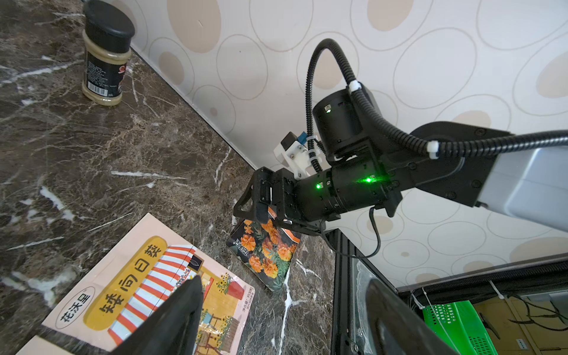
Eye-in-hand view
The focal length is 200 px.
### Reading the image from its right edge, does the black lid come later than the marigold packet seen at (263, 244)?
yes

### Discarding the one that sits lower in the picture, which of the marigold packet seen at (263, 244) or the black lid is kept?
the black lid

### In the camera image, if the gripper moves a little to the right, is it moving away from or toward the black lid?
away from

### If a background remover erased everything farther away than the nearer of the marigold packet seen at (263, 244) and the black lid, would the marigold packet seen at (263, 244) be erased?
yes

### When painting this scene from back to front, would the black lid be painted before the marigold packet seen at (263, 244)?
no

